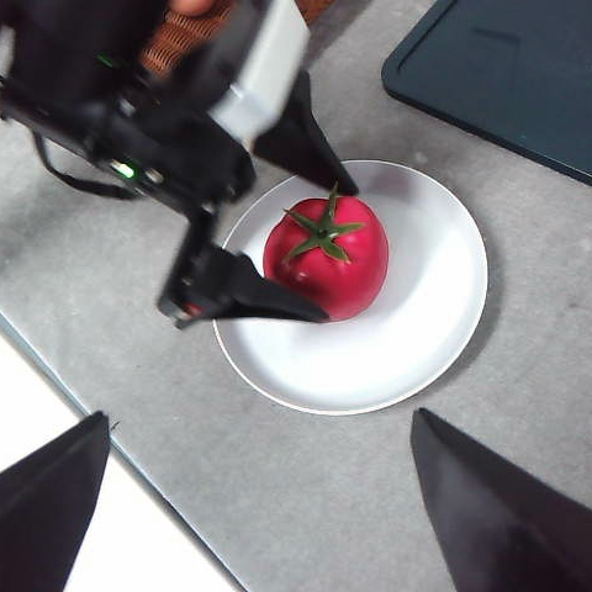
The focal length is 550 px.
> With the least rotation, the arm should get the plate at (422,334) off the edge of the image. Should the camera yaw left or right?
Left.
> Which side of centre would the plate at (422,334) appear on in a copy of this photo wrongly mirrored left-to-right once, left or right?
Left.
